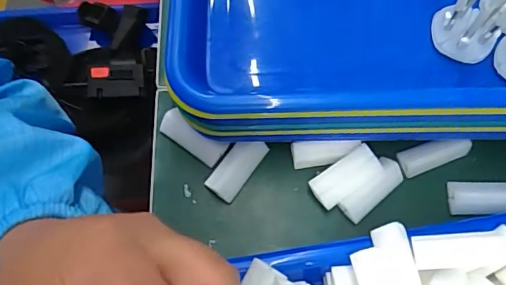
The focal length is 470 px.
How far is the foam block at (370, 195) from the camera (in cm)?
30.3
